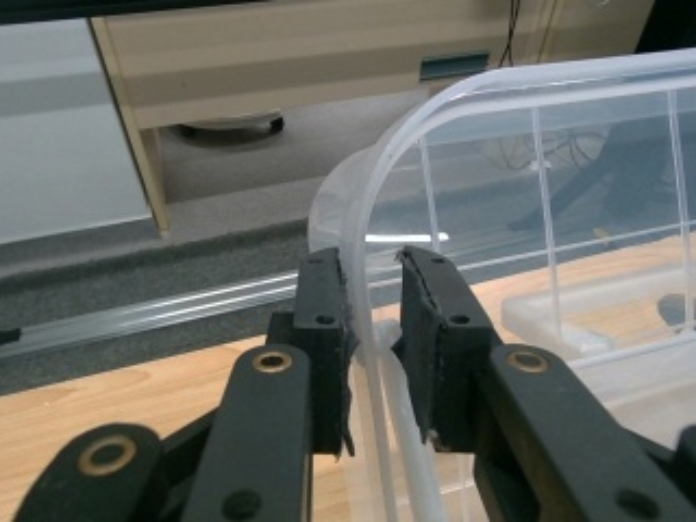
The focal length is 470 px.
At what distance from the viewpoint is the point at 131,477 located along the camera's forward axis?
52 mm

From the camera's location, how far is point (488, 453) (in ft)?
0.242

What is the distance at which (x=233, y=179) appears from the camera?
155.5cm

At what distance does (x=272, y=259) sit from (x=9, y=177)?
66.9 cm

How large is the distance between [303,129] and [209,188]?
479 mm

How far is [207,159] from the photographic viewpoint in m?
1.630

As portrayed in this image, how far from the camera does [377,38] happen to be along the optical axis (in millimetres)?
1215

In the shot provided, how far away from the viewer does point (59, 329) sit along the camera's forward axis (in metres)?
1.086

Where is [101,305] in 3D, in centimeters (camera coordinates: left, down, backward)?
(62.4, 11.3, -115.8)

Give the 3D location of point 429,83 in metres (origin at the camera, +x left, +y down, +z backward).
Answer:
(-0.230, -0.505, -1.354)

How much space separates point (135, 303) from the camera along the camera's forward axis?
117.1 cm

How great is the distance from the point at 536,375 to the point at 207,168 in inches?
64.60

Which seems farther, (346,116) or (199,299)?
(346,116)

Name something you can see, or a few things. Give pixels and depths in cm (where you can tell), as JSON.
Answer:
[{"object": "clear divided lid", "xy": [562, 164]}, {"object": "wooden cabinet", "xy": [299, 53], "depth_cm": 116.7}]

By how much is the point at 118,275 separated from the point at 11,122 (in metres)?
0.435

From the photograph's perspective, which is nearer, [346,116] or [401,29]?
[401,29]

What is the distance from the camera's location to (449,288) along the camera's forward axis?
91 millimetres

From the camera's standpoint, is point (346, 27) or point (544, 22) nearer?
point (346, 27)
